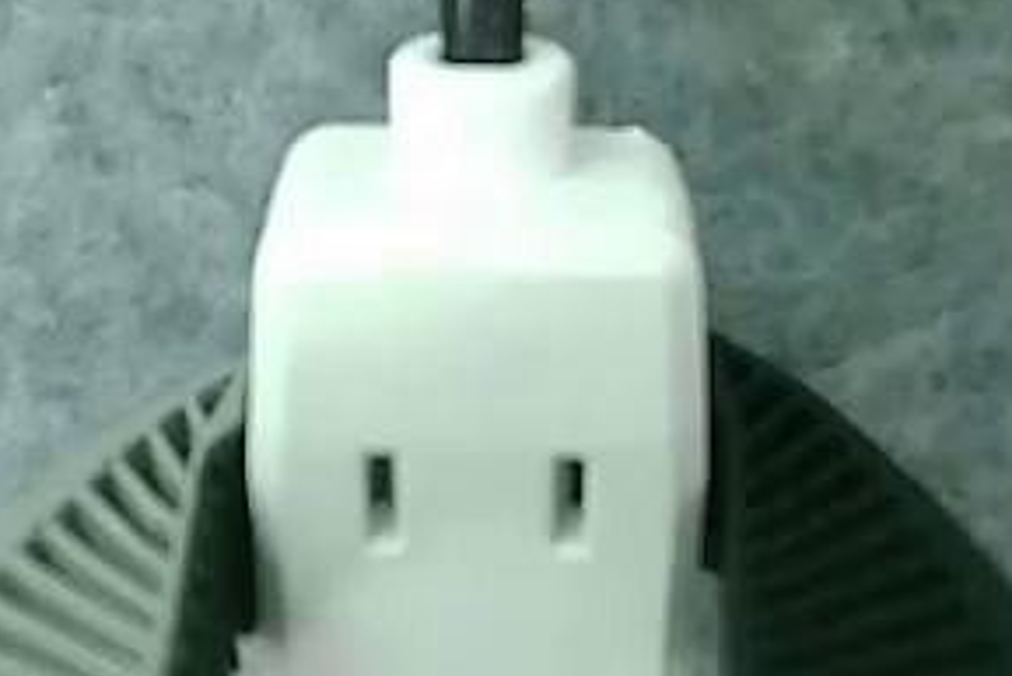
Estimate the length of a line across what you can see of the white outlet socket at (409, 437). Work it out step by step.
Actual size ≈ 3.0 cm
Endpoints: (246, 437), (705, 437)
Size in pixels = 705 - 246 = 459 px
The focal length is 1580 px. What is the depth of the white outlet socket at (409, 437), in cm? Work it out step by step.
Distance from the camera = focal length · actual size / size in pixels = 1580 · 3.0 / 459 = 10.3 cm
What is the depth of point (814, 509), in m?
0.103
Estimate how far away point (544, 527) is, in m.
0.104
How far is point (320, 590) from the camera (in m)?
0.106
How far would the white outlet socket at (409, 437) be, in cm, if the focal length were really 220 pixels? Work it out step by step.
Distance from the camera = focal length · actual size / size in pixels = 220 · 3.0 / 459 = 1.4 cm
